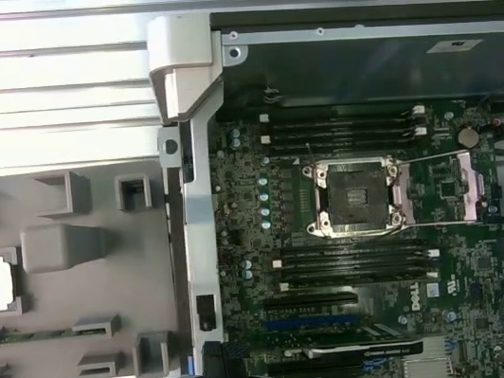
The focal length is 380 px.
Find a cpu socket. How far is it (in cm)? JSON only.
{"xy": [355, 198], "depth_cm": 35.9}
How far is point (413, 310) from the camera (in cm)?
36.0
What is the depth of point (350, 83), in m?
0.307
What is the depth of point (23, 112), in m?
0.378
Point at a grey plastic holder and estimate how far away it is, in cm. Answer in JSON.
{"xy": [59, 246], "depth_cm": 22.9}
